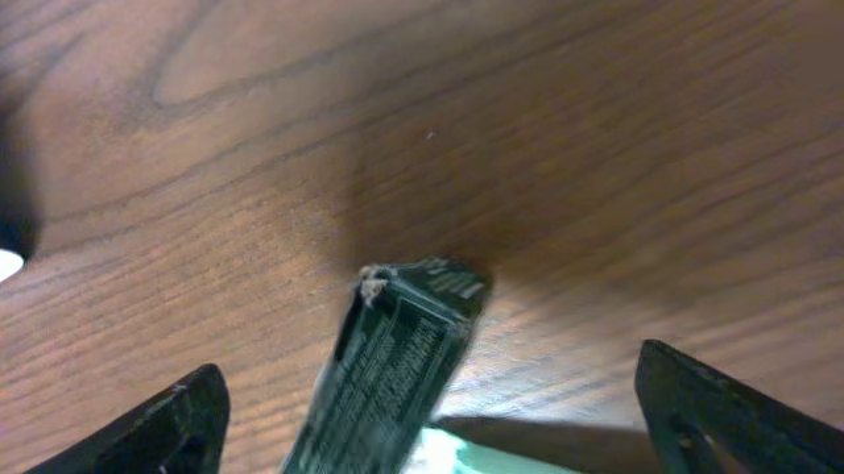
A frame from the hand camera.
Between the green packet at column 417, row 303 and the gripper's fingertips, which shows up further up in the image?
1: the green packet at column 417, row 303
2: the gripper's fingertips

1

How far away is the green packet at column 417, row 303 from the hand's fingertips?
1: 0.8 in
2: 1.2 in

1

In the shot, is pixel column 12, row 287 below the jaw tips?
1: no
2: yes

1

